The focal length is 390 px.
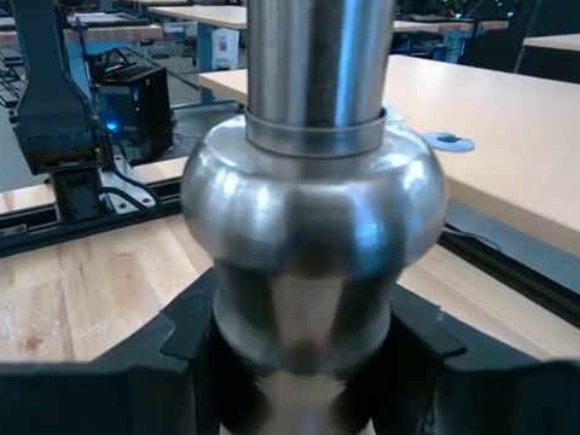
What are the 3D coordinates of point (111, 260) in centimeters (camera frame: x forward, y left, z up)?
(42.4, 20.2, -4.9)

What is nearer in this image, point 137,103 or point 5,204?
point 5,204

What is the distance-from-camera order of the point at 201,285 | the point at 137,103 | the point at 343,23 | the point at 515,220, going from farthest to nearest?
1. the point at 137,103
2. the point at 515,220
3. the point at 201,285
4. the point at 343,23

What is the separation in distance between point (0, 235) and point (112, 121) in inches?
84.11

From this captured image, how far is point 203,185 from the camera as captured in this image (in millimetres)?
62

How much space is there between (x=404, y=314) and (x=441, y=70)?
116.2 centimetres

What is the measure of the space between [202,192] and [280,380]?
0.117ft

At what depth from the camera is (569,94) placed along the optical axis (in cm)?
89.5

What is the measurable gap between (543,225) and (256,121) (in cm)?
43.3

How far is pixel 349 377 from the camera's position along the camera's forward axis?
0.236 feet

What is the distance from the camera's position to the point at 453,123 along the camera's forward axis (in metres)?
0.670

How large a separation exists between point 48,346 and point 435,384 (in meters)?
0.353

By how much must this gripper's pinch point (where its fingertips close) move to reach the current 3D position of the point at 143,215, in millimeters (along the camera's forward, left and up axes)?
(385, 192, 20)

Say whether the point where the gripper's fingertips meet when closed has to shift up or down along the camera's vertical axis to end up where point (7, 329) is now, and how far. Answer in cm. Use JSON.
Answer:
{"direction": "down", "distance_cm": 8.4}

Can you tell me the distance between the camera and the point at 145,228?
484 mm

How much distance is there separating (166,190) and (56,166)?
178mm

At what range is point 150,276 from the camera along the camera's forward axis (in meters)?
0.405

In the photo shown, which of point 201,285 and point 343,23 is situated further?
point 201,285

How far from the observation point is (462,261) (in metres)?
0.450

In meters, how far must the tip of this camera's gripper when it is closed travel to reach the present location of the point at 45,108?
0.361

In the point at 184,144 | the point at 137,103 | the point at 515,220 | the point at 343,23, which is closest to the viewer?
the point at 343,23

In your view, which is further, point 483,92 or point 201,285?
point 483,92

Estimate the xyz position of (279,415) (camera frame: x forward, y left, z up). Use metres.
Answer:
(0.073, 0.002, -0.037)

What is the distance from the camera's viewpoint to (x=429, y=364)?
0.064 meters

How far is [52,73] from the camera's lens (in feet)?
1.167

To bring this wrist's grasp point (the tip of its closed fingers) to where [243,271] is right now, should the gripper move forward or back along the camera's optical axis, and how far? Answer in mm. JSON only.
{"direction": "back", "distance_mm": 50}

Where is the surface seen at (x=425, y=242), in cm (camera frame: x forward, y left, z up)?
(6.4, -2.1, -0.4)
